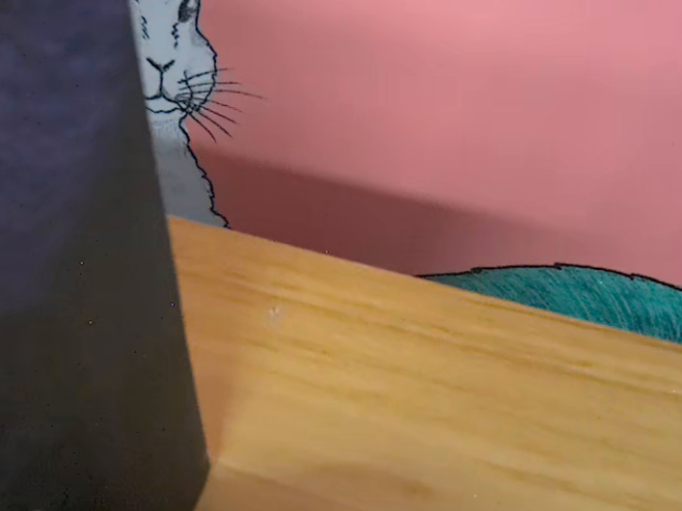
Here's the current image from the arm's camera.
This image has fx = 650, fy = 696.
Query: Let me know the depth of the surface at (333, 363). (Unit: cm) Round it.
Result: Close to 13 centimeters.
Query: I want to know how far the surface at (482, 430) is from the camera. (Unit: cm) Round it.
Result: I'd say 13 centimeters.
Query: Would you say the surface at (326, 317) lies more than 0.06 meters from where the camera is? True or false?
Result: True.
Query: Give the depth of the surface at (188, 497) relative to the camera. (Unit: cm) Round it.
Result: Approximately 11 centimeters.
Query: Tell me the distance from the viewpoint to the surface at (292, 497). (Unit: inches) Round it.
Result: It's 5 inches away.
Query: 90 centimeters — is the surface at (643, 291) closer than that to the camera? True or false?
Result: True.
